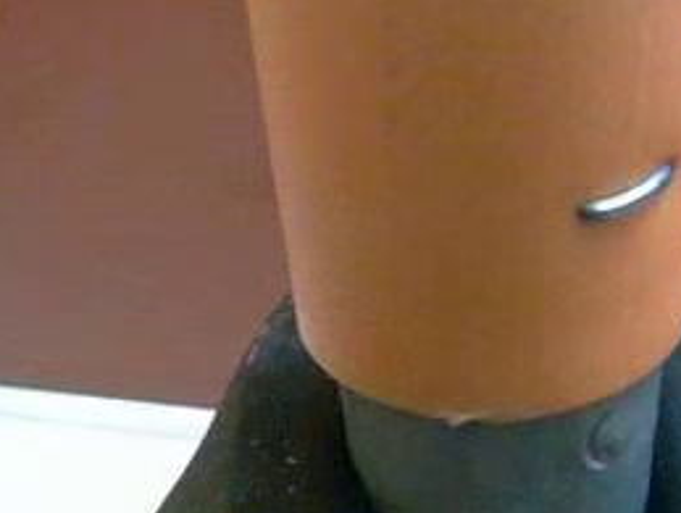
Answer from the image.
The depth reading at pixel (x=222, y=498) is 6.5 centimetres.
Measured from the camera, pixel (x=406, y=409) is 6.0 centimetres away.
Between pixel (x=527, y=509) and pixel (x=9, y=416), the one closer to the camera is pixel (x=527, y=509).
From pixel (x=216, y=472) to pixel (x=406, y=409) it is 1.4 centimetres.
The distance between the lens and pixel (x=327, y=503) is 6.5 centimetres.
